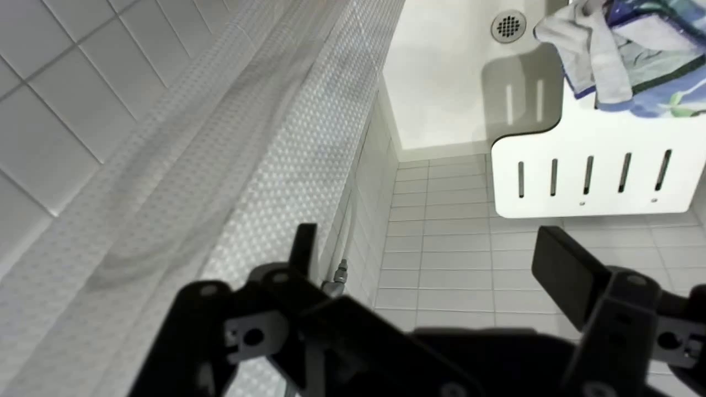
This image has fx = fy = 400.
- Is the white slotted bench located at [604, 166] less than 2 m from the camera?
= yes
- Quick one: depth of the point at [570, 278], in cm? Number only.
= 13.6
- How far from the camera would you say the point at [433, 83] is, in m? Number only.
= 1.074
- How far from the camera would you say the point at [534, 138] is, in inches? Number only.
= 33.3
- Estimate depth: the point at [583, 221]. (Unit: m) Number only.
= 0.977
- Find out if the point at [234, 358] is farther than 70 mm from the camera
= yes
